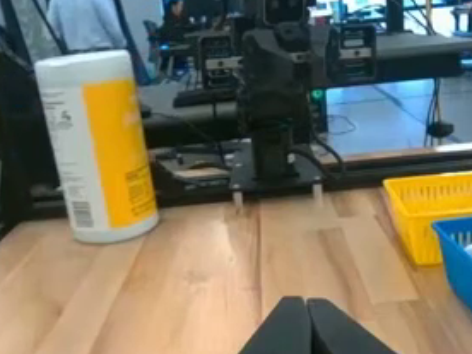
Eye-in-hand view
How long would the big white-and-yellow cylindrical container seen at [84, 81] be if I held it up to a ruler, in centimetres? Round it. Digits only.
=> 21
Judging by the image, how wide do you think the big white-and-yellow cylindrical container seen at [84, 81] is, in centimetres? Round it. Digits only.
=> 10
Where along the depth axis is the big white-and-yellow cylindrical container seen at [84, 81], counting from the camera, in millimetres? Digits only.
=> 592
